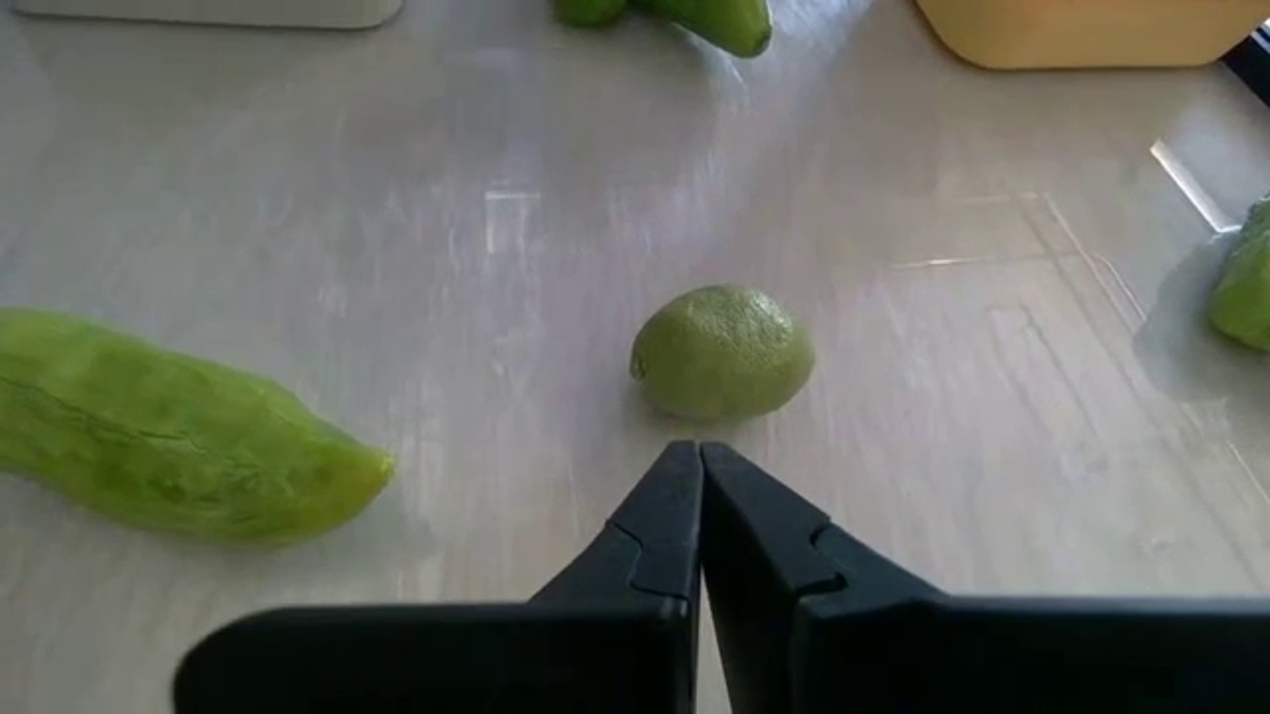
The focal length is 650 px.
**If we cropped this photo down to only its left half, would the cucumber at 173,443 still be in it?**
Yes

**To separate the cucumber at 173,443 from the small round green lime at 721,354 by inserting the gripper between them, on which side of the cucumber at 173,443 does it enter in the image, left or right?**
Right

